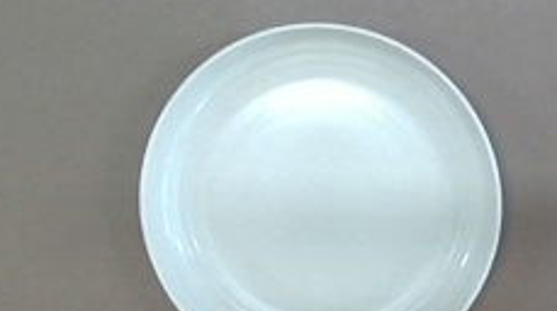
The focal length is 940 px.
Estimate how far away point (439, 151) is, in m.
0.524
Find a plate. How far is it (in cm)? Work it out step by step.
Location: (322, 188)
Edge pixels: (142, 202), (499, 202)
Size in the image = 499 − 142 = 357 px
Real size ≈ 19.7 cm
Depth = focal length × real size ÷ size in the image = 940 × 19.7 ÷ 357 = 51.9 cm
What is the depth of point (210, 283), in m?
0.536
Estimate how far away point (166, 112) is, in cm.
50.9
